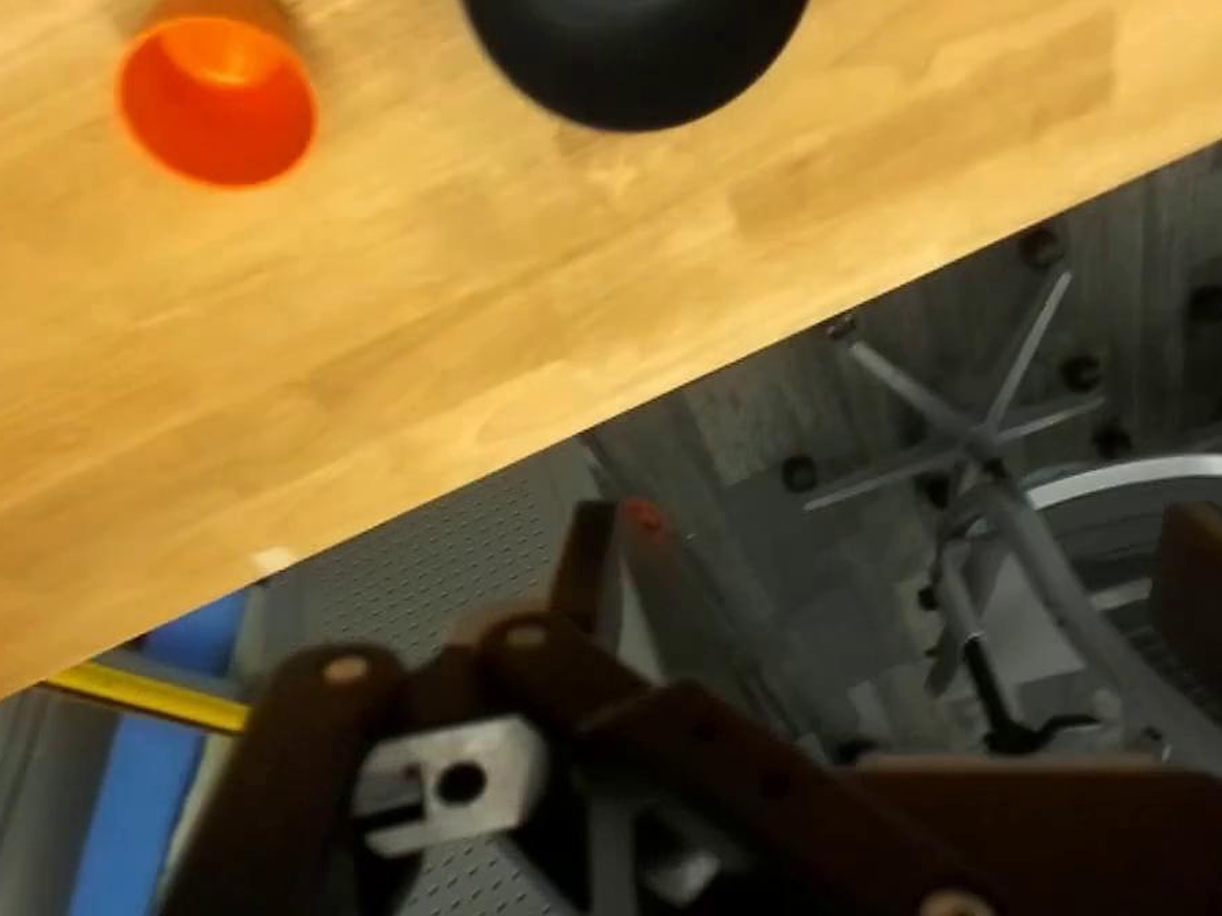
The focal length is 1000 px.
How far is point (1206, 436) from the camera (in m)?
2.19
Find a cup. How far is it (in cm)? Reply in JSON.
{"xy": [219, 85], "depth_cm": 47.8}
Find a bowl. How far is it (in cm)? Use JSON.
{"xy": [642, 29], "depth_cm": 51.7}
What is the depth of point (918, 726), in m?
2.85
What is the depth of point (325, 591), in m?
1.36
